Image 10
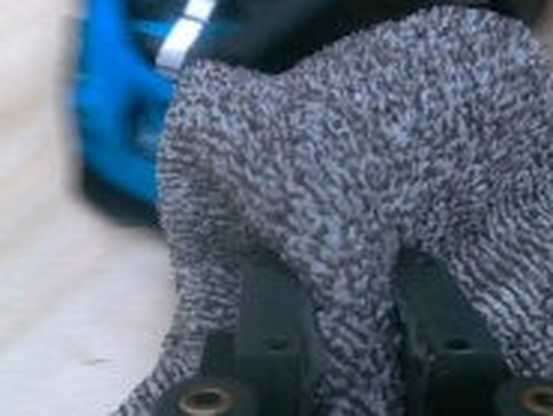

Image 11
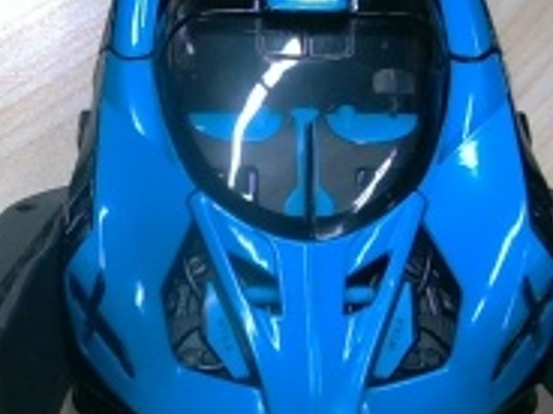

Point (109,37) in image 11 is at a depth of 9.4 centimeters.
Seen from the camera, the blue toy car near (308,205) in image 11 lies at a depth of 8.2 centimeters.
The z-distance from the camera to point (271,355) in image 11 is 7.6 centimeters.
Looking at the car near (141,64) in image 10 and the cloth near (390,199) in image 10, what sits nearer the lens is the cloth.
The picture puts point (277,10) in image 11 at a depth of 8.5 centimeters.
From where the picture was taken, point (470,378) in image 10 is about 7.0 centimeters away.
